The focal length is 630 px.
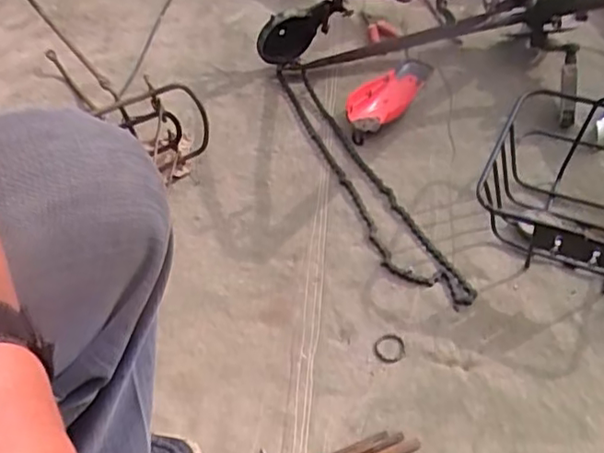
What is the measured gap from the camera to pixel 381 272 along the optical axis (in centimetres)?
80.2

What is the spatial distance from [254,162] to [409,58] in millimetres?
308

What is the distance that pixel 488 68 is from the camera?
3.286ft

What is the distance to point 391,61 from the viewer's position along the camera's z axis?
100.7 cm

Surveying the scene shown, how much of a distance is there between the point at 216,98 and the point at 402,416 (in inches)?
24.57

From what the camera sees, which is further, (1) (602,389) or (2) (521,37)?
(2) (521,37)

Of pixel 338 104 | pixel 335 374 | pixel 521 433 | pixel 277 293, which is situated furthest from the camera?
pixel 338 104

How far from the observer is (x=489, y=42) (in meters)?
0.997

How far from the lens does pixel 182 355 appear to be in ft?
2.533

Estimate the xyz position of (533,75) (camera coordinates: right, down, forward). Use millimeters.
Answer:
(355, -231, 957)

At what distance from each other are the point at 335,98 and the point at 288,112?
7.9 centimetres

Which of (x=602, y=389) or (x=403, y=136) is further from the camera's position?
(x=403, y=136)

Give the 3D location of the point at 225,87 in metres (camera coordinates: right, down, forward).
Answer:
(-0.133, -0.239, 1.080)

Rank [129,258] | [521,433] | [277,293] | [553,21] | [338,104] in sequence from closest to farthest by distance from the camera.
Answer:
1. [129,258]
2. [521,433]
3. [277,293]
4. [553,21]
5. [338,104]

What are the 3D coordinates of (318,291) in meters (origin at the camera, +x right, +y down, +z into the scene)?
(0.021, 0.083, 0.801)

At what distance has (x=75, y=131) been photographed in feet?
1.088

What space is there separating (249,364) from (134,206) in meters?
0.462

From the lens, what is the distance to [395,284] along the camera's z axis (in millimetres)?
791

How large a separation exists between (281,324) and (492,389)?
257 millimetres

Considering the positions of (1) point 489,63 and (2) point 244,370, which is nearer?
(2) point 244,370

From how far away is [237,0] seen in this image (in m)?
1.313

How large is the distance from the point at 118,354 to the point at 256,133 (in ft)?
2.140

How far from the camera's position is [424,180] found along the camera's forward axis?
90.8 centimetres
